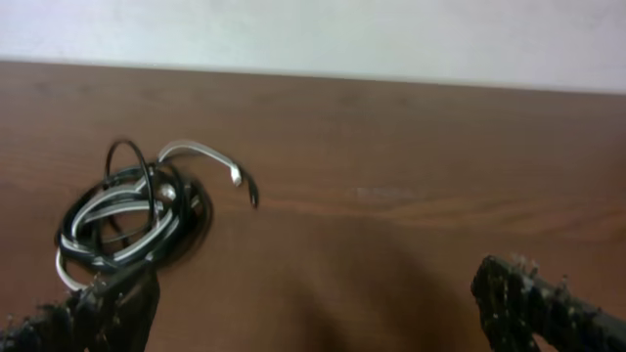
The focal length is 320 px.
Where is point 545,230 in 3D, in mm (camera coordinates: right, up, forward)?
(231, -55, 308)

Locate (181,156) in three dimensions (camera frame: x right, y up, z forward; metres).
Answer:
(-0.160, 0.022, 0.393)

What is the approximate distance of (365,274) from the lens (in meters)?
0.269

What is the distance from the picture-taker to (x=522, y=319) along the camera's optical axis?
70mm

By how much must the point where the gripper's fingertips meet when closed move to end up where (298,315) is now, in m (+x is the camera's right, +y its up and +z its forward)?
(-0.008, -0.072, 0.146)

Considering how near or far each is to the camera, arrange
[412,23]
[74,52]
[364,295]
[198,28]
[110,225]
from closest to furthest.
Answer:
[364,295]
[110,225]
[412,23]
[198,28]
[74,52]

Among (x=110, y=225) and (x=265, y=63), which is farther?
(x=265, y=63)

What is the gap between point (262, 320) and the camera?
0.238 m

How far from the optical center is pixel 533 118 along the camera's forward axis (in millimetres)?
480

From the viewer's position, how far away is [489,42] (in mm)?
526

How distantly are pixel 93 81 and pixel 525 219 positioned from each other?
0.685 m

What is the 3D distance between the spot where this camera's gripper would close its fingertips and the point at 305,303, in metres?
0.168

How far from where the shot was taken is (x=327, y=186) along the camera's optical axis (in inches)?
13.96

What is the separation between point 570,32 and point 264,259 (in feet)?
1.948

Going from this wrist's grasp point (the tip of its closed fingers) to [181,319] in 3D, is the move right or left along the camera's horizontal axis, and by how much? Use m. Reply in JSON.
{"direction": "left", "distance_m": 0.097}

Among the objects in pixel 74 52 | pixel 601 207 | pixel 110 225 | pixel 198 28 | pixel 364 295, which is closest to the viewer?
pixel 364 295

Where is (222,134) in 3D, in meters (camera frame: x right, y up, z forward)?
(-0.120, 0.055, 0.434)

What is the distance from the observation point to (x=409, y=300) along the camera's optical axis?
25.1 cm

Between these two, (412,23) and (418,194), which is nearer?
(418,194)

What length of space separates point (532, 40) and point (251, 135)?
0.483 meters

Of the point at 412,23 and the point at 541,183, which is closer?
the point at 541,183

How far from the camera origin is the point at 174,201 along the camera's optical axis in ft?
0.981

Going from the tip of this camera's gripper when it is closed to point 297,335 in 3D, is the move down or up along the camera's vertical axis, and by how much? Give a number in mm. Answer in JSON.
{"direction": "down", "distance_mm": 82}

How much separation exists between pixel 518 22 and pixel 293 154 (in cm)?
43.0

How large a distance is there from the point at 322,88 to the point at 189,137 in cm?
24.2

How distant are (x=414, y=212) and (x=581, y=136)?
313mm

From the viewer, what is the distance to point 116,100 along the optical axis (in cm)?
50.9
